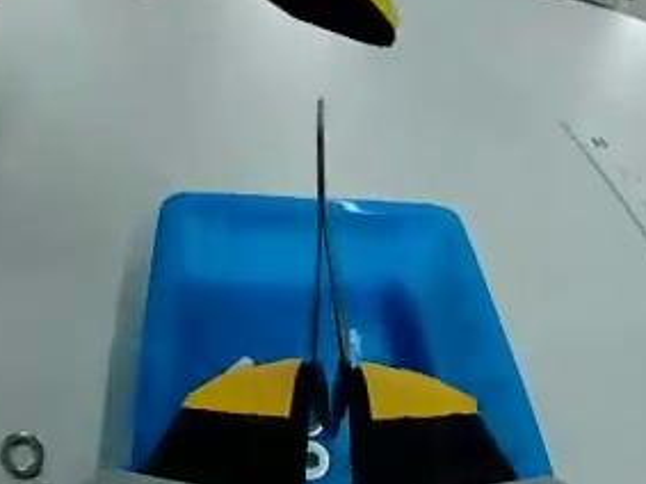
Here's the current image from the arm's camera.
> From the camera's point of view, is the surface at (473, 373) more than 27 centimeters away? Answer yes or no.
No.
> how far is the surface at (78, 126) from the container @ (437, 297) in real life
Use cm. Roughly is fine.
I'd say 24 centimeters.
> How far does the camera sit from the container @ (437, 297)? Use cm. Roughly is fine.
Somewhere near 21 centimeters.
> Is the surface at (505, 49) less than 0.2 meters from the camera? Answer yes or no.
No.
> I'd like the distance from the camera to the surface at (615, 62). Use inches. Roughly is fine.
It's 21 inches away.
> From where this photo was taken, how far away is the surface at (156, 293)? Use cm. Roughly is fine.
About 16 centimeters from the camera.
